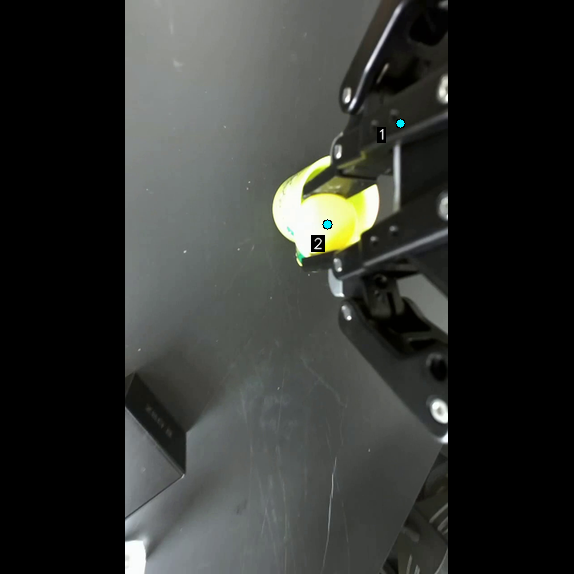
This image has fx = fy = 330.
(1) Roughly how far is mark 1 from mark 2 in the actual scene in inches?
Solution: about 2.8 inches
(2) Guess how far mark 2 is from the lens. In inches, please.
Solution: about 6.1 inches
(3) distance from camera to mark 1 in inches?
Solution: about 3.4 inches
